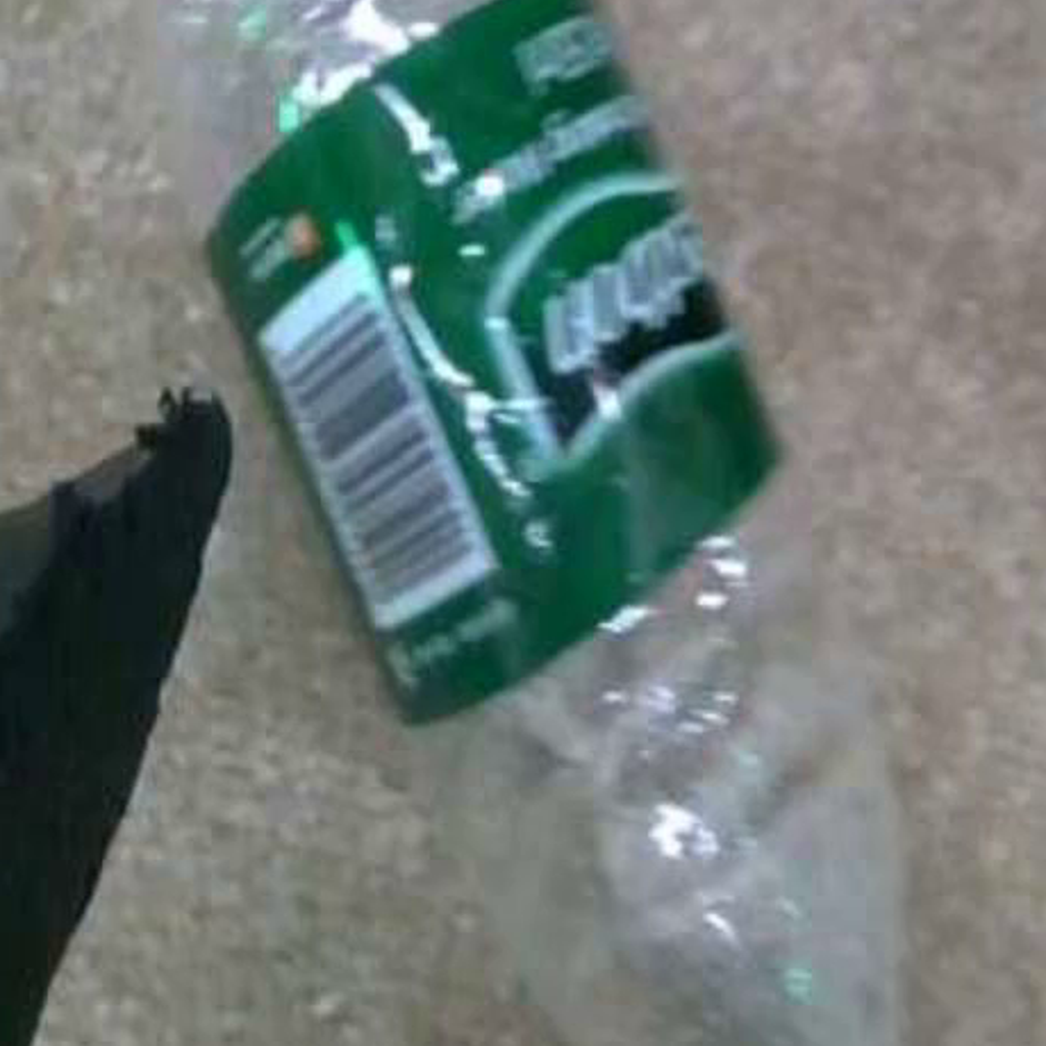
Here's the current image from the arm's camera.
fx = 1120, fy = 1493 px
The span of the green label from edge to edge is 54 millimetres.
